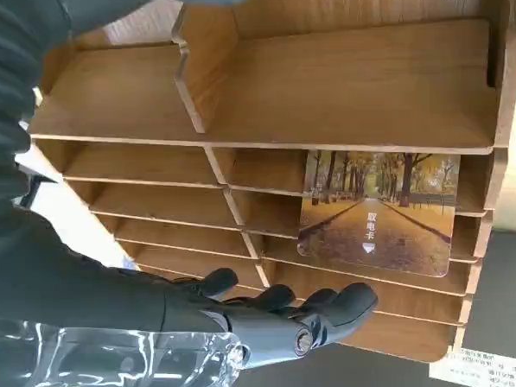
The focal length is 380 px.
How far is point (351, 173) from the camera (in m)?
0.14
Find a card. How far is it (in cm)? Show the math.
Location: (381, 200)
Edge pixels: (303, 200), (454, 216)
Span in pixels = sqrt((454 - 303)^2 + (216 - 200)^2) = 152 px
Actual span ≈ 5.3 cm
Depth = focal length * actual span / span in pixels = 380 * 5.3 / 152 = 13.2 cm
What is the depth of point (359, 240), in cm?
13.5
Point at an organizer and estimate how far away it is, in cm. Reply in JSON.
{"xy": [195, 93], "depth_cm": 13.2}
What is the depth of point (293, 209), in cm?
17.1
